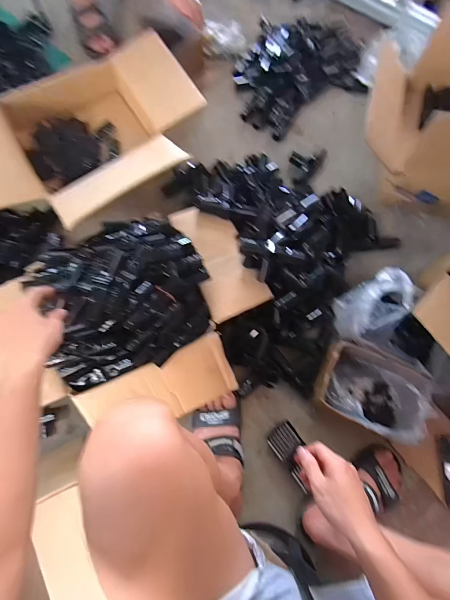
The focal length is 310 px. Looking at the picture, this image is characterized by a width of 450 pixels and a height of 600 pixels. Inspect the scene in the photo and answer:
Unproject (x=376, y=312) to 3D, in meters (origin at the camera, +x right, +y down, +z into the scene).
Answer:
(0.323, 0.027, 0.659)

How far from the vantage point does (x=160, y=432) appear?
0.316m

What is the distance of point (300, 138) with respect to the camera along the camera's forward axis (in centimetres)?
91.3

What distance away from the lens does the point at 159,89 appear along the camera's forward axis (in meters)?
0.788

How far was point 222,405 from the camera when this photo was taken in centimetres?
68.4

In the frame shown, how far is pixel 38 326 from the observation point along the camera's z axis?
16.87 inches

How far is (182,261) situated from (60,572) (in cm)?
61.8

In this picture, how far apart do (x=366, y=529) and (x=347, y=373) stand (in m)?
0.336

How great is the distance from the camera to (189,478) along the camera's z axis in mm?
319

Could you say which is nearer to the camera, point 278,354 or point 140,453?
point 140,453

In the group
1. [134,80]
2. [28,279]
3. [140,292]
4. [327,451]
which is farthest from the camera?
[134,80]

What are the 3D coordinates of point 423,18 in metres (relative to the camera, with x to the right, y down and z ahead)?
(0.554, -0.784, 0.859)

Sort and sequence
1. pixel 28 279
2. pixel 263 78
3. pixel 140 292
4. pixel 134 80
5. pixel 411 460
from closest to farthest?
pixel 140 292, pixel 28 279, pixel 411 460, pixel 134 80, pixel 263 78

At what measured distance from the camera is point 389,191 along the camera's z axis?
0.837 meters

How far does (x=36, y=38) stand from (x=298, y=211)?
3.477 ft

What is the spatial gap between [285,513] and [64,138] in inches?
41.16

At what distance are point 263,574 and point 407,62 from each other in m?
1.323

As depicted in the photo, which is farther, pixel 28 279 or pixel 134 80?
pixel 134 80

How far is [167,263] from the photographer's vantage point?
57.3 centimetres

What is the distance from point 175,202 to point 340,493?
2.487 ft

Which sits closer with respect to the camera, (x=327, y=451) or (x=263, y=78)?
(x=327, y=451)

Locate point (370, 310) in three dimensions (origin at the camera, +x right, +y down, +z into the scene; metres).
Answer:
(0.312, 0.023, 0.664)

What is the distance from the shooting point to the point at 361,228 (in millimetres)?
816
